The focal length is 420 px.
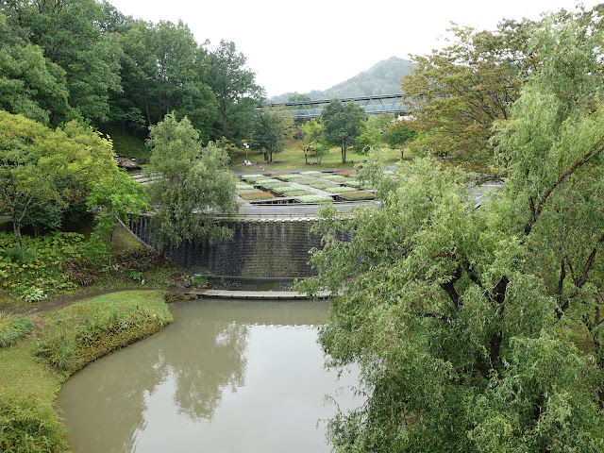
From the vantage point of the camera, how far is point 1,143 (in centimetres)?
1959

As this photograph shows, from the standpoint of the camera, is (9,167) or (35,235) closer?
(9,167)

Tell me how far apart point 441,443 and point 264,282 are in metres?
18.3

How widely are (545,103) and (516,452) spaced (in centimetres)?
644

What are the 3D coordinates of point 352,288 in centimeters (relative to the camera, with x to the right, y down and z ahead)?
(114, 140, 953)

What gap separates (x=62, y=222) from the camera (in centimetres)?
2559

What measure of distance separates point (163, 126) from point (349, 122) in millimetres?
34368

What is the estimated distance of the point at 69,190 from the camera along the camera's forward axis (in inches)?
906

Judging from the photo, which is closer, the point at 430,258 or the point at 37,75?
the point at 430,258

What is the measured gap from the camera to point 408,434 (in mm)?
7863

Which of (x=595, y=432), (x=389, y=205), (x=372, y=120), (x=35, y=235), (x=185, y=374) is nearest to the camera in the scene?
(x=595, y=432)

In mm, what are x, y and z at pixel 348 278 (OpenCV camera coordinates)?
(1199, 1344, 10805)

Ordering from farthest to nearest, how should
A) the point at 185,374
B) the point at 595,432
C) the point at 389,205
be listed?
the point at 185,374
the point at 389,205
the point at 595,432

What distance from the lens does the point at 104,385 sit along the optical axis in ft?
51.8

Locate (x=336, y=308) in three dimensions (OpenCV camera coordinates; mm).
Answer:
(840, 1990, 10266)

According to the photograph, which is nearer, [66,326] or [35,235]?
[66,326]

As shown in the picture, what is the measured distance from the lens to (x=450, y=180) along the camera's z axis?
10.0 meters

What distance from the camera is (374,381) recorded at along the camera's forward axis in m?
8.23

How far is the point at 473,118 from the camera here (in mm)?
21578

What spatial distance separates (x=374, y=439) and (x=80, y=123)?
32.1m

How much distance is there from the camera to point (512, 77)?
1989cm

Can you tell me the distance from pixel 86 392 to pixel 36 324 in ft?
16.2

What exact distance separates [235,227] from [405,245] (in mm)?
17831
